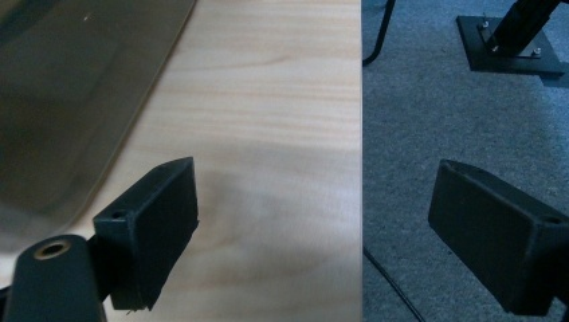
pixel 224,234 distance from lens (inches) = 4.6
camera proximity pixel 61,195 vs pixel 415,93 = pixel 61,195
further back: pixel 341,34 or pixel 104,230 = pixel 341,34
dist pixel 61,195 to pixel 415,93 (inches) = 40.3
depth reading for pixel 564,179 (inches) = 31.5
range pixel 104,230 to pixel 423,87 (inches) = 42.4
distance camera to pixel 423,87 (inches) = 38.4
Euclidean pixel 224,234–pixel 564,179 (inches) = 41.4
